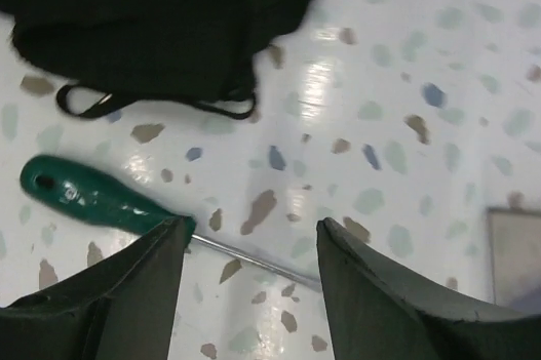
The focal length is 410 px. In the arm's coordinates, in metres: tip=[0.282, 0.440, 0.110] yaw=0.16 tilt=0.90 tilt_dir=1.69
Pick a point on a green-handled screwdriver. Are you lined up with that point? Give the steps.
Green-handled screwdriver: at (90, 196)
Spot straight below the gripper: (242, 209)
Gap right in the image ≈ -0.081 m
Gap up in the image ≈ 0.008 m
Image right, in the arm's axes = (cos(yaw), sin(yaw)) = (cos(0.16), sin(0.16)) = (0.987, 0.159)
Image up, in the arm's axes = (-sin(yaw), cos(yaw)) = (-0.159, 0.987)
Move = gap right · image right + gap up · image up = -0.081 · (0.987, 0.159) + 0.008 · (-0.159, 0.987) = (-0.081, -0.005) m
New position = tip + move = (0.282, 0.440) + (-0.081, -0.005) = (0.201, 0.435) m
Length of the move = √((-0.081)² + (-0.005)²) = 0.081 m
Lined up (within 0.02 m)? 0.081 ≥ 0.02, so no
